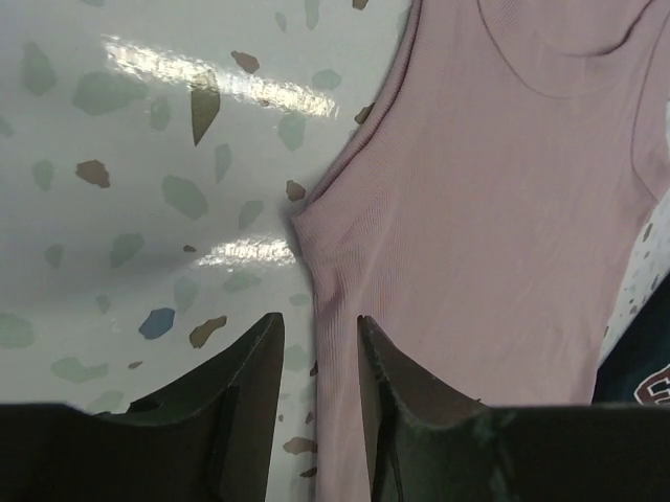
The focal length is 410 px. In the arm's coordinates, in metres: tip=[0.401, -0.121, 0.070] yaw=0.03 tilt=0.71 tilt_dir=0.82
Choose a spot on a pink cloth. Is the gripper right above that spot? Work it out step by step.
Pink cloth: at (475, 222)
Where the gripper would land: (264, 272)
Error right in the picture: about 0.144 m
Error up in the picture: about 0.004 m
Picture right, in the arm's axes = (cos(yaw), sin(yaw)) = (cos(0.03), sin(0.03)) = (1.000, 0.030)
Picture up, in the arm's axes = (-sin(yaw), cos(yaw)) = (-0.030, 1.000)
Move = error right * picture right + error up * picture up = 0.144 * (1.000, 0.030) + 0.004 * (-0.030, 1.000) = (0.144, 0.008) m
New position = tip + move = (0.401, -0.121) + (0.144, 0.008) = (0.545, -0.113) m
Distance to move = sqrt(0.144^2 + 0.008^2) = 0.144 m
Lined up (within 0.02 m)? 0.144 >= 0.02, so no
